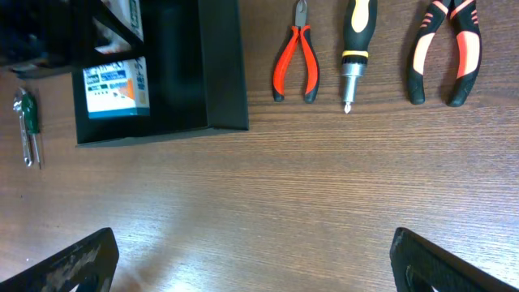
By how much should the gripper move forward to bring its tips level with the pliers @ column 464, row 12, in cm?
18.0
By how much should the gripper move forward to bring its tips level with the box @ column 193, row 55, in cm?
29.4
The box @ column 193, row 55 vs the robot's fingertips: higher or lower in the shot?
Higher.
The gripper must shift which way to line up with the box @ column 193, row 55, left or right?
left
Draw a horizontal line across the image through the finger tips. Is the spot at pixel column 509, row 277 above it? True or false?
False.
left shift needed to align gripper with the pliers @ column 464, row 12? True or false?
False.
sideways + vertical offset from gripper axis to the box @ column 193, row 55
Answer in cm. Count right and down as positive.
-8.7, -3.5
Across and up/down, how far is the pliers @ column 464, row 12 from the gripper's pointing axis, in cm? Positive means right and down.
17.6, -8.2
